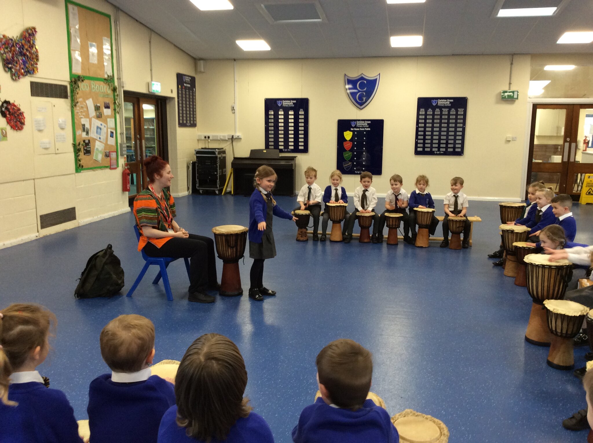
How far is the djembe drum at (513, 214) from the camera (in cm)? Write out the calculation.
Edge pixels: (499, 206), (525, 206)
Actual size ≈ 33.7 cm
Size in pixels = 525 - 499 = 26 px
Focal length ≈ 460 px
Distance = focal length · actual size / size in pixels = 460 · 33.7 / 26 = 596.2 cm
